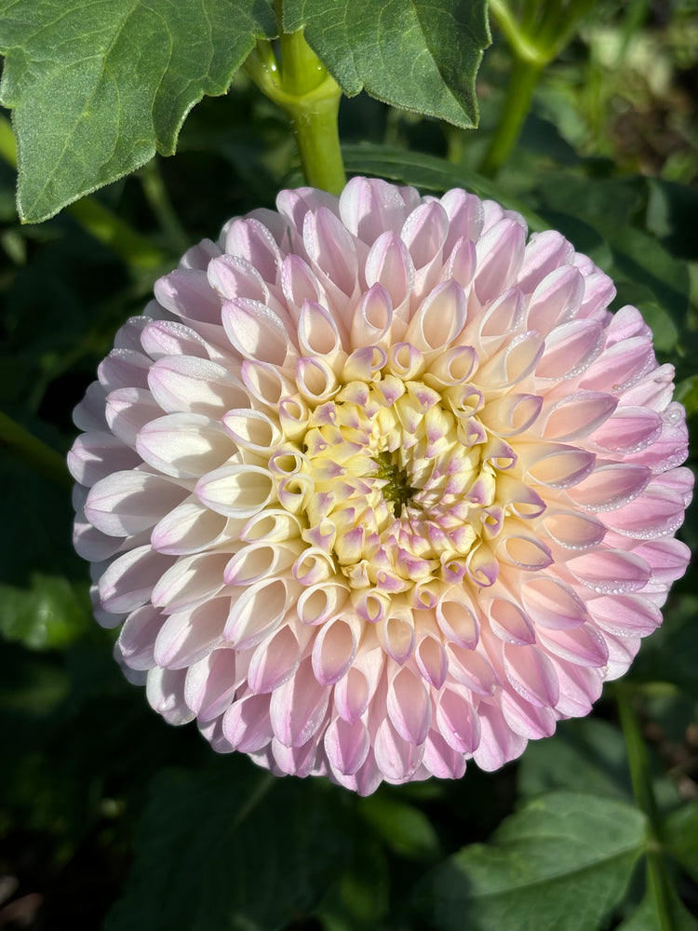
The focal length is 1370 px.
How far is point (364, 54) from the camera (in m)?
0.201
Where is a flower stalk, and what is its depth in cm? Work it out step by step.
Position in the image: (304, 105)
Opposite edges: (278, 14), (338, 193)
Span in pixels = √((338 − 278)² + (193 − 14)²) = 189 px
True span ≈ 3.2 cm
Depth = focal length × true span / span in pixels = 1370 × 3.2 / 189 = 23.2 cm
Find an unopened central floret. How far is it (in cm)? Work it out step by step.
Position in the image: (393, 481)
Opposite edges: (337, 392), (456, 580)
Span in pixels = √((456 − 337)² + (580 − 392)²) = 222 px
True span ≈ 3.8 cm
Depth = focal length × true span / span in pixels = 1370 × 3.8 / 222 = 23.5 cm
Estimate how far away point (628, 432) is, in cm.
22.3
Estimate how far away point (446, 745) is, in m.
0.233
